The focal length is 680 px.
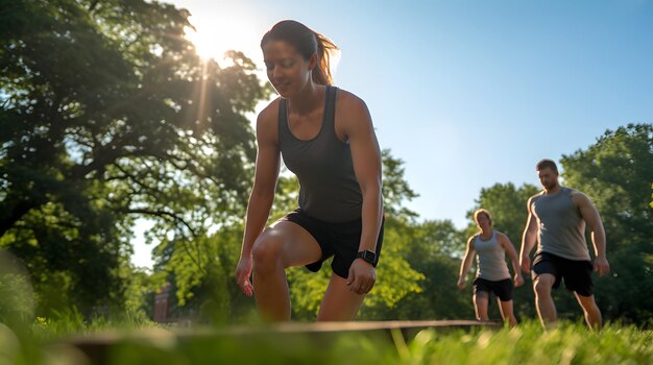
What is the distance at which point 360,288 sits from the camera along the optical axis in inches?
144

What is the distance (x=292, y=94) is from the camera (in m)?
3.97

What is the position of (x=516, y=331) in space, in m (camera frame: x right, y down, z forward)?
(0.83, 0.65, 2.97)

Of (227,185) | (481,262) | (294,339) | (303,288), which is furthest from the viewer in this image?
(303,288)

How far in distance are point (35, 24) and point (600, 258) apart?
50.3 ft

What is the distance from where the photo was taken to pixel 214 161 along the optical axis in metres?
23.0

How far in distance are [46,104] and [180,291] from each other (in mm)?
11470

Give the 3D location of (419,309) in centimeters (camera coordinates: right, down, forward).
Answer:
(749, 1017, 5434)

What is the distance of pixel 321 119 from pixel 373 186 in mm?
608

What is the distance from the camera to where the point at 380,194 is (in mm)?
3879

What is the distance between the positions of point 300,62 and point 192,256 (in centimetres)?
2171

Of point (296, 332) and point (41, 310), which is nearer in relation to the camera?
point (296, 332)

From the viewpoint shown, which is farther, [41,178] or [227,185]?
[227,185]

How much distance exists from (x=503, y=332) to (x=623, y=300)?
39.0m

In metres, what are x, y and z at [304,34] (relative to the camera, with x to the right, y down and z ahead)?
(-0.13, -0.86, 3.94)

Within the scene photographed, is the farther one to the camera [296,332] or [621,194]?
[621,194]

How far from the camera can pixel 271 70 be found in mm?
3896

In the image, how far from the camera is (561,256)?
8281 mm

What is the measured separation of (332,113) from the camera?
13.5ft

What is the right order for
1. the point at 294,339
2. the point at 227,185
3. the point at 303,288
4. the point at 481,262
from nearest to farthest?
the point at 294,339 → the point at 481,262 → the point at 227,185 → the point at 303,288

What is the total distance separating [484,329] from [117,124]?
62.2 feet

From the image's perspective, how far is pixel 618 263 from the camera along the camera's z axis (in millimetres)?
37062

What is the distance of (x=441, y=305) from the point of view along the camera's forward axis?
177 feet
